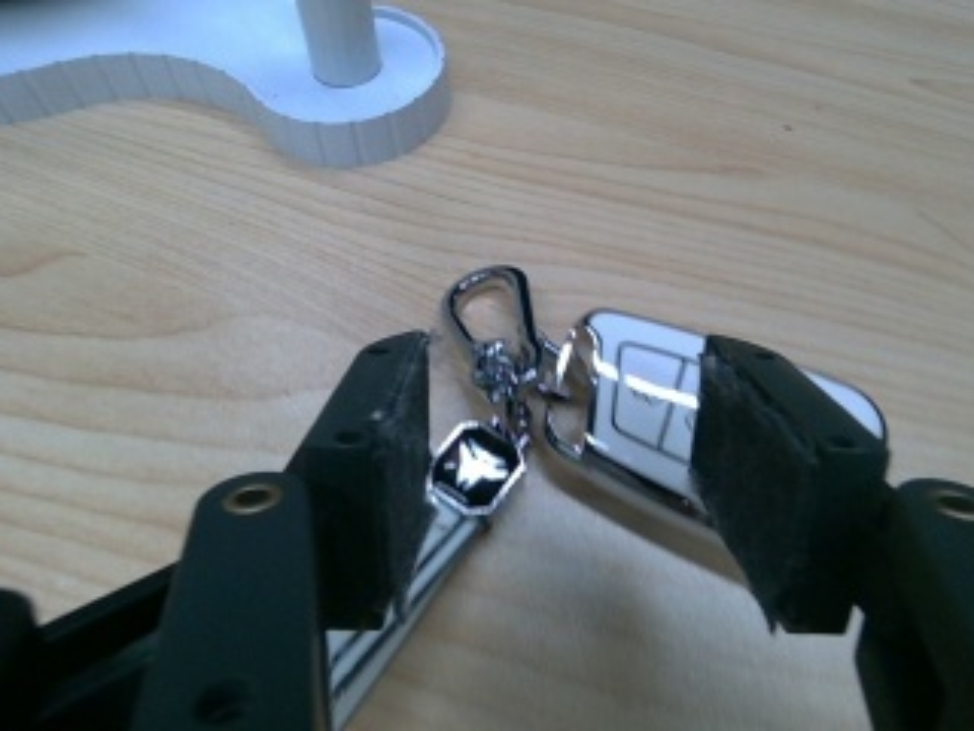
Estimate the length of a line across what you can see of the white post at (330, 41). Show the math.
True size ≈ 1.8 cm
Edges: (308, 46), (371, 34)
Size in the image = √((371 − 308)² + (46 − 34)²) = 64 px
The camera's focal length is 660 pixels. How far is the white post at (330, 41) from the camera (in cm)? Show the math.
Depth = focal length × true size / size in the image = 660 × 1.8 / 64 = 18.6 cm
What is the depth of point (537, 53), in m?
0.219
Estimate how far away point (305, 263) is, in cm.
17.1
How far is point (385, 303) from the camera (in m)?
0.165
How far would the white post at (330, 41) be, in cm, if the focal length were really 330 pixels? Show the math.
Depth = focal length × true size / size in the image = 330 × 1.8 / 64 = 9.3 cm
